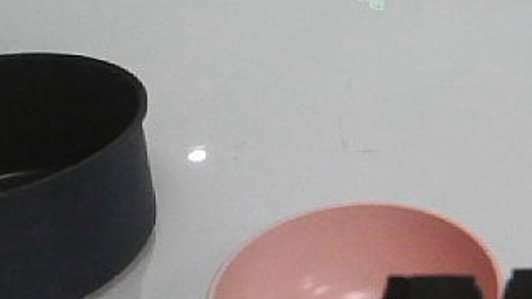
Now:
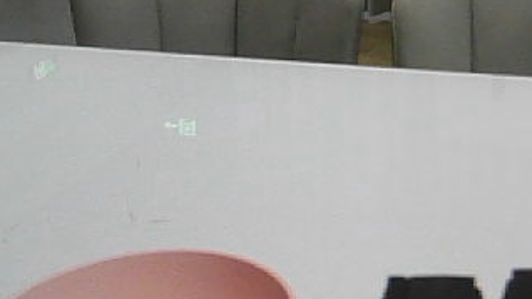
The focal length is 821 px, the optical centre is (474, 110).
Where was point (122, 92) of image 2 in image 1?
[332, 5]
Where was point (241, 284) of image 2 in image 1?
[447, 248]
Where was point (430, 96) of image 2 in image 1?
out of view
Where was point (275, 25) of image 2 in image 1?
out of view
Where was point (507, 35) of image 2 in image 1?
out of view
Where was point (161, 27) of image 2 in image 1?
out of view
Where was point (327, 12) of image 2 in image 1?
out of view
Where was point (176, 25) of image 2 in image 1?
out of view
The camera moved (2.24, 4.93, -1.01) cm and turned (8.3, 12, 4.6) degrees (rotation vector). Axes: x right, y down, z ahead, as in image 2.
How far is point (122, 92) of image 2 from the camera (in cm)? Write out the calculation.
Same point in image 1: (332, 5)
Lens distortion: small
Without the rotation = (332, 5) rotated by (-8.3, -12, -4.6) degrees = (143, 142)
Shift in y = 142 − 92 = 50 px
Pixels from centre = 142 − 110 = 32 px
Depth = (focal length × move down − pixels from centre × move ahead) ÷ shift = (821 × 4.93 − 32 × (-1.01)) ÷ 50 = (4047.53 − (-32.32)) ÷ 50 = 4079.85 ÷ 50 = 81.6 cm
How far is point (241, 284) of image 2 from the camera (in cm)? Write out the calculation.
Same point in image 1: (447, 248)
Lens distortion: small
Without the rotation = (447, 248) rotated by (-8.3, -12, -4.6) degrees = (284, 390)
Shift in y = 390 − 284 = 106 px
Pixels from centre = 390 − 110 = 280 px
Depth = (focal length × move down − pixels from centre × move ahead) ÷ shift = (821 × 4.93 − 280 × (-1.01)) ÷ 106 = (4047.53 − (-282.8)) ÷ 106 = 4330.33 ÷ 106 = 40.9 cm
